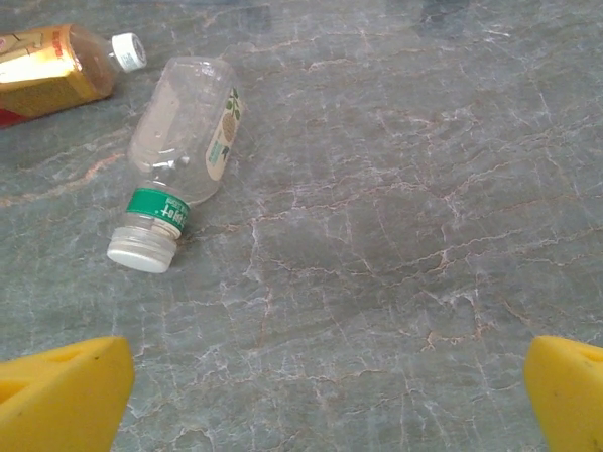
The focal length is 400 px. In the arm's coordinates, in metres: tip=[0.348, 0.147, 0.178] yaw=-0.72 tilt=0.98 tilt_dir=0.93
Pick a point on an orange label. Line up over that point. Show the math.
Orange label: pixel (43, 81)
Spot straight below the gripper: (358, 401)
Error right in the image ≈ -0.251 m
Error up in the image ≈ 0.236 m
Image right, in the arm's axes = (cos(yaw), sin(yaw)) = (cos(-0.72), sin(-0.72)) = (0.752, -0.659)
Image up, in the arm's axes = (-sin(yaw), cos(yaw)) = (0.659, 0.752)
Move = error right × image right + error up × image up = -0.251 × (0.752, -0.659) + 0.236 × (0.659, 0.752) = (-0.033, 0.343) m
Goal = tip + move = (0.348, 0.147) + (-0.033, 0.343) = (0.315, 0.490) m
Distance to move = √((-0.033)² + 0.343²) = 0.345 m
Already lined up (within 0.02 m)? 0.345 ≥ 0.02, so no
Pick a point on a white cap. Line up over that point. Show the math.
White cap: pixel (126, 43)
Spot straight below the gripper: (358, 401)
Error right in the image ≈ -0.190 m
Error up in the image ≈ 0.277 m
Image right, in the arm's axes = (cos(yaw), sin(yaw)) = (cos(-0.72), sin(-0.72)) = (0.752, -0.659)
Image up, in the arm's axes = (-sin(yaw), cos(yaw)) = (0.659, 0.752)
Move = error right × image right + error up × image up = -0.190 × (0.752, -0.659) + 0.277 × (0.659, 0.752) = (0.040, 0.334) m
Goal = tip + move = (0.348, 0.147) + (0.040, 0.334) = (0.388, 0.481) m
Distance to move = √(0.040² + 0.334²) = 0.336 m
Already lined up (within 0.02 m)? 0.336 ≥ 0.02, so no
